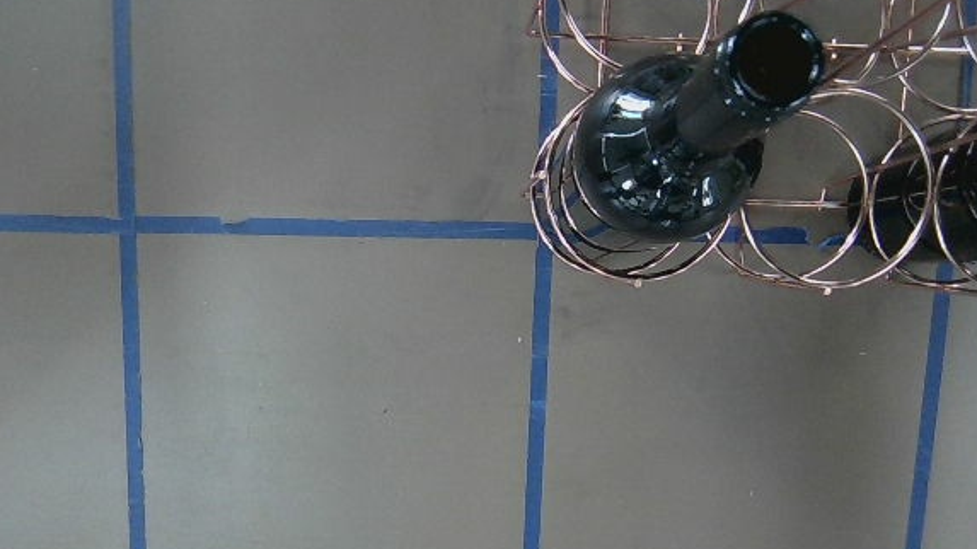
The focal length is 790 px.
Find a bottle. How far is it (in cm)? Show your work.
Position in the image: (667, 147)
Opposite edges: (622, 70), (761, 160)
Apparent span = sqrt((761 - 622)^2 + (160 - 70)^2) = 166 px
True span ≈ 6.1 cm
Distance = focal length * true span / apparent span = 790 * 6.1 / 166 = 29.0 cm
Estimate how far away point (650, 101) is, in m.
0.278
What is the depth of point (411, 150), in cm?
45.4
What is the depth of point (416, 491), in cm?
48.4
